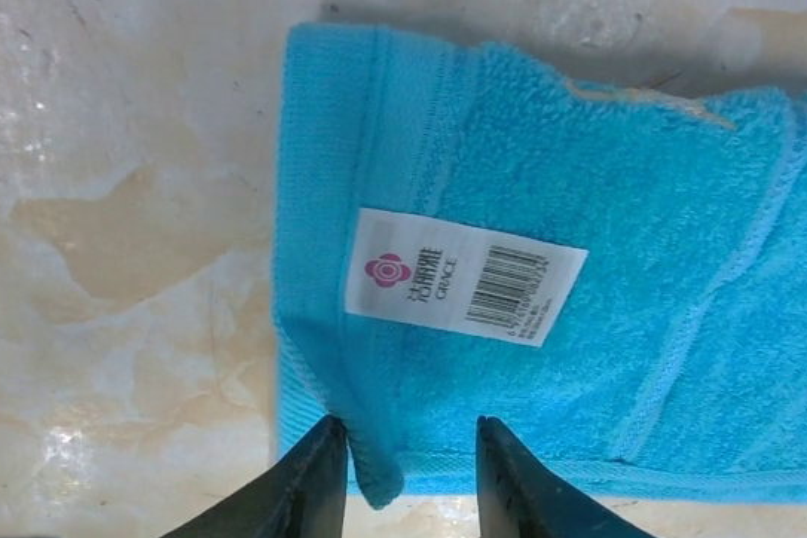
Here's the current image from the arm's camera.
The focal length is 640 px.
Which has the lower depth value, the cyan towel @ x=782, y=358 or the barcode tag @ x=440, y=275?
barcode tag
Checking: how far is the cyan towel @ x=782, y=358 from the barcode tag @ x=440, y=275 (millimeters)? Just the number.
102
